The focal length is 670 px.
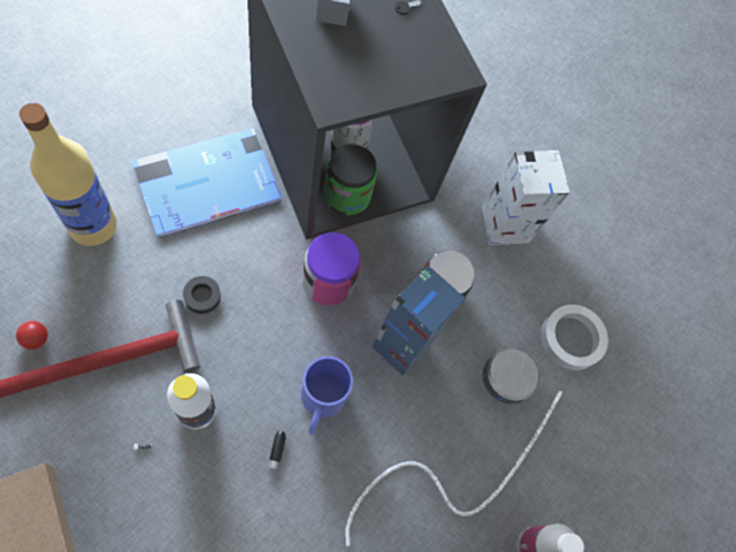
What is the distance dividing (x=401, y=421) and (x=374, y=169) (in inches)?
15.57

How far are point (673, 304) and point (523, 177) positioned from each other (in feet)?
1.282

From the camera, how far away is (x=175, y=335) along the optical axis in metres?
1.017

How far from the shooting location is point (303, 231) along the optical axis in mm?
1134

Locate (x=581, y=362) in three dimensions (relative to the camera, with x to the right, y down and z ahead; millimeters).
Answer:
(344, 140, 1088)

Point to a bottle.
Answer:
[68, 181]

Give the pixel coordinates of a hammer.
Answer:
[115,355]

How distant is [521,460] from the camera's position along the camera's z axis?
1034 mm

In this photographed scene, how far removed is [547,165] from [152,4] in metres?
0.805

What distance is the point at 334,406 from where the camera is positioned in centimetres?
95.7

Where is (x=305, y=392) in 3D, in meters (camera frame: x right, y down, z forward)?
(-0.089, 0.165, 0.954)

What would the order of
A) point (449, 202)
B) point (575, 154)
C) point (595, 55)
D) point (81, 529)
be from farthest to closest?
point (595, 55)
point (575, 154)
point (449, 202)
point (81, 529)

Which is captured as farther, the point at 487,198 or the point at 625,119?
the point at 625,119

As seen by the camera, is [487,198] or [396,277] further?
[487,198]

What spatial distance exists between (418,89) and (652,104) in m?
0.691

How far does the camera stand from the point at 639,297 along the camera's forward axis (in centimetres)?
117.6

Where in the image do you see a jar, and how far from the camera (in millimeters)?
(330, 268), 1006 millimeters

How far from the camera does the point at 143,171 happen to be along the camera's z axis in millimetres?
1126

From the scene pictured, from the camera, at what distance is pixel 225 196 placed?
112.9cm

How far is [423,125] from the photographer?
1.107 metres
